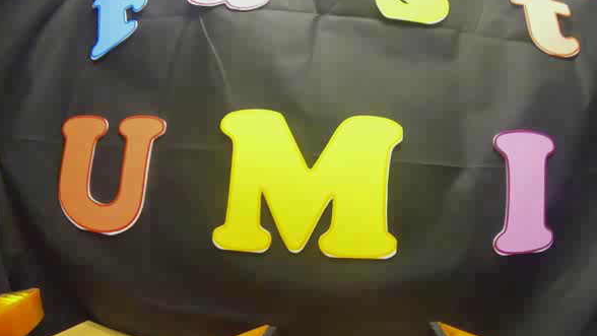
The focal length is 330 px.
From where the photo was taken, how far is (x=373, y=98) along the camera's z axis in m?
0.518

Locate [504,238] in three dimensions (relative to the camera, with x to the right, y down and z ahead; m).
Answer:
(0.369, 0.144, 0.494)

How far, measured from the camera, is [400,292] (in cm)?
50.8

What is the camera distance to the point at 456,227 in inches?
20.01

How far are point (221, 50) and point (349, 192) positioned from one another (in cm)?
35.5

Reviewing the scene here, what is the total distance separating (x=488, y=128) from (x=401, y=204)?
227 mm

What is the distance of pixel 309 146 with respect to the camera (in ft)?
1.703

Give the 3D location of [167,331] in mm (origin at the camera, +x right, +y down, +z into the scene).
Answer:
(-281, 360, 543)

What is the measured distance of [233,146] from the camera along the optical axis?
0.534 m

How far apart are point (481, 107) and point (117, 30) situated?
0.751 meters

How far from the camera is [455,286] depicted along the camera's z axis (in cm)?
50.2

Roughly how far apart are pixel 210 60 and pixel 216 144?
0.554 feet

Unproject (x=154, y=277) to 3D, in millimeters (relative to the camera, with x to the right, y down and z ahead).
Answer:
(-283, 228, 550)

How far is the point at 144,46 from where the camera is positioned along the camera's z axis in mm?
544

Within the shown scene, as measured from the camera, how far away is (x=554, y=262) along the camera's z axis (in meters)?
0.485

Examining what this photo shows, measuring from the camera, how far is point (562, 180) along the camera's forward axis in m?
0.488

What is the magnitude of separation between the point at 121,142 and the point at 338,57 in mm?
432

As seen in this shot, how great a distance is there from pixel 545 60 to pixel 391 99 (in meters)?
0.365
